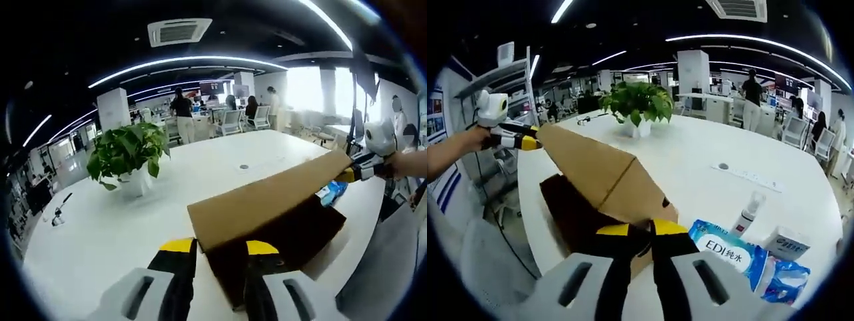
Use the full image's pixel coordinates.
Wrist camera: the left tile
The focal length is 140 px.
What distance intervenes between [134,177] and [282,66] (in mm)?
5636

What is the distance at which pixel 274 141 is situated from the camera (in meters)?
0.961

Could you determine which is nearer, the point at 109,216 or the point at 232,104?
the point at 109,216

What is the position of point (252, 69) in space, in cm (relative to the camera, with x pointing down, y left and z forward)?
(-424.8, -131.9, 446.2)

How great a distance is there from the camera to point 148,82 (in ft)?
14.418

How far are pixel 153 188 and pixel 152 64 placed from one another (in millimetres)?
4196

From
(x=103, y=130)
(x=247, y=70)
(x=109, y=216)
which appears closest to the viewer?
(x=109, y=216)

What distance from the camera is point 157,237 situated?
1.108ft

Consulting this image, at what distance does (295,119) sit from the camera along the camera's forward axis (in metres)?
3.758

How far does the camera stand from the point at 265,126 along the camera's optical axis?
10.078 feet

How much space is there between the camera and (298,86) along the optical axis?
141.27 inches

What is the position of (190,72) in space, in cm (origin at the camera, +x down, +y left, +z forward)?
(-406.2, 118.4, 445.9)

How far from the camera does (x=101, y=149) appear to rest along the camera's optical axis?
35.2 cm

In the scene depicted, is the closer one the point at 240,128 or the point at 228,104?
the point at 228,104

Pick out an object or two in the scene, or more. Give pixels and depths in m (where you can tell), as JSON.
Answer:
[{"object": "potted plant", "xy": [127, 150], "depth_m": 0.354}, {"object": "lid", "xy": [267, 194]}]

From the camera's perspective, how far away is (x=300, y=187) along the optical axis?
0.140 metres

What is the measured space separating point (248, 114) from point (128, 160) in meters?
3.138

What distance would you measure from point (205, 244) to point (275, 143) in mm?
940
